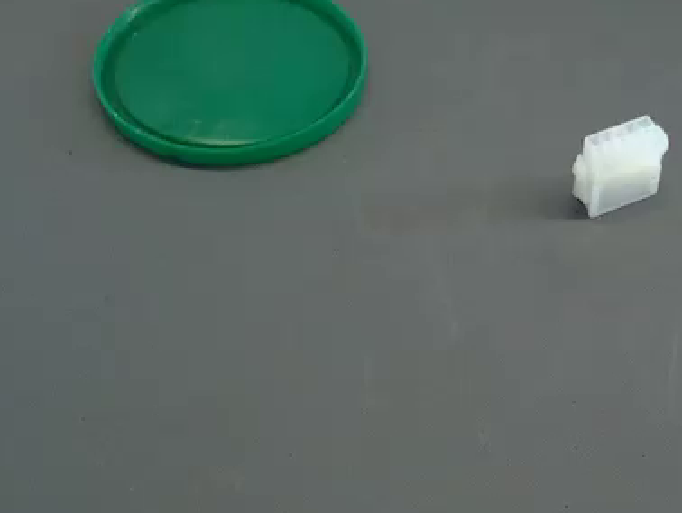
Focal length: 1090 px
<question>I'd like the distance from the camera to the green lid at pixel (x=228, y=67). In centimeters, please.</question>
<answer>36.6</answer>
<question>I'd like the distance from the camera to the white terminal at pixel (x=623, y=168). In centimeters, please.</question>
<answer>33.3</answer>
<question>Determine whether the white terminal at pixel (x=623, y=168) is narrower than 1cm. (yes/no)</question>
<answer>no</answer>
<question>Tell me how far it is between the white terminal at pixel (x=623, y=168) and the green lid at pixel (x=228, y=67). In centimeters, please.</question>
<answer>13.8</answer>
